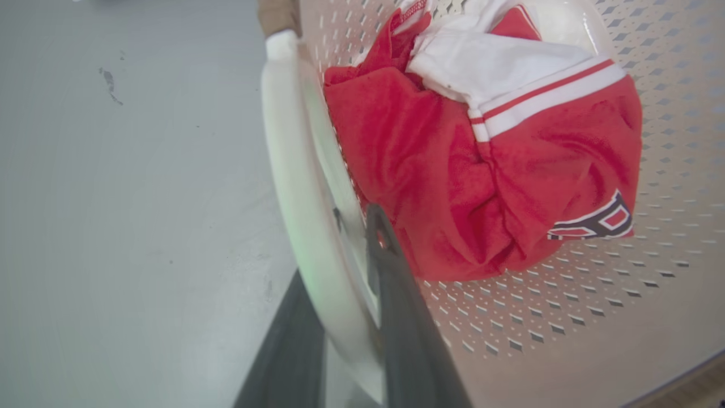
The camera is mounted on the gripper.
Q: Compute the depth of the point at (353, 128) in camera coordinates.
A: The distance from the camera to the point at (353, 128) is 18.8 centimetres.
Q: Work out which of the point at (422, 72) and the point at (157, 254) is closer to the camera.
A: Checking the point at (422, 72) against the point at (157, 254), the one with less depth is the point at (422, 72).
Q: How distant is the point at (422, 72) from the point at (157, 254)?
A: The point at (157, 254) and the point at (422, 72) sit about 29.4 centimetres from each other.
